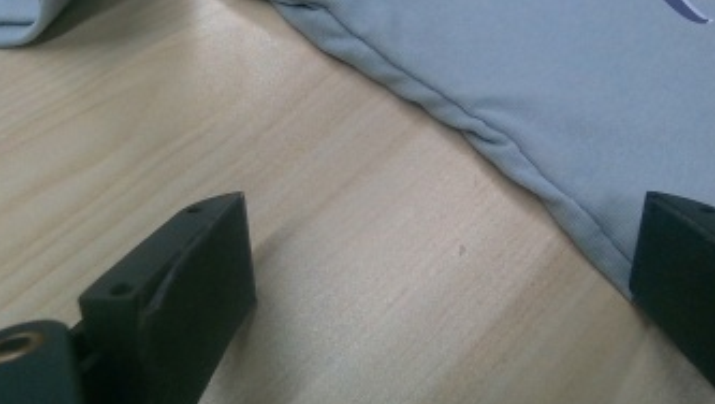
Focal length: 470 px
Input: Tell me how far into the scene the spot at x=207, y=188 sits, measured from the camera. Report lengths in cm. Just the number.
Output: 11.6
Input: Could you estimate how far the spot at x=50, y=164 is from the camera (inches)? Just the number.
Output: 4.8
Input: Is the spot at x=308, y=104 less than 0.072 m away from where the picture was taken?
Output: nope
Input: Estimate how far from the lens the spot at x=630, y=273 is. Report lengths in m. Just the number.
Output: 0.096
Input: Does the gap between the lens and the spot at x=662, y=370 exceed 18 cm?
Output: nope
